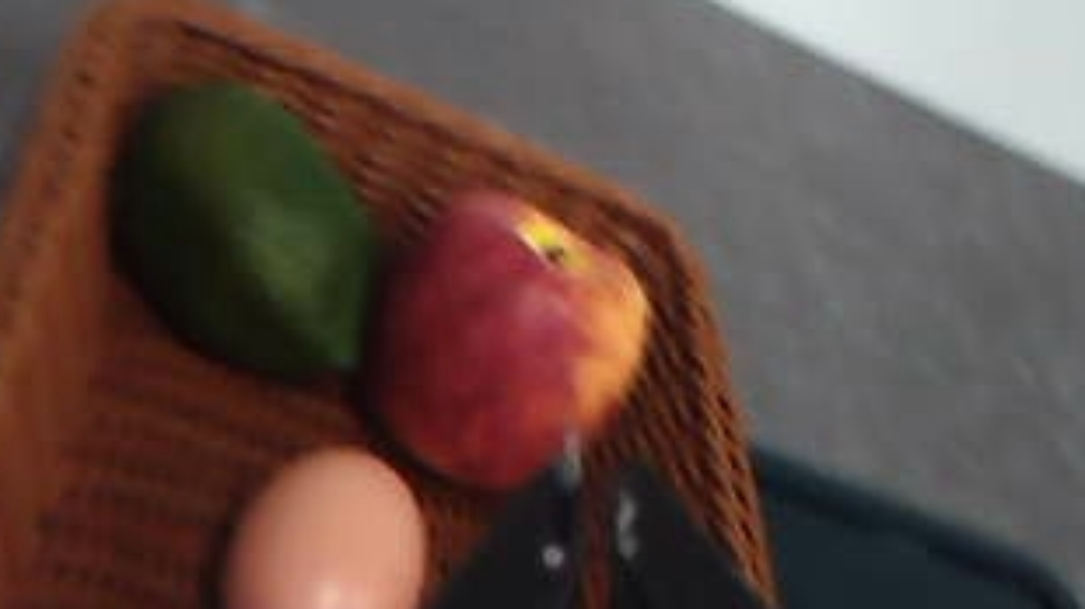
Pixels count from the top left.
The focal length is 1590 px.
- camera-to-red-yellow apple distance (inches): 15
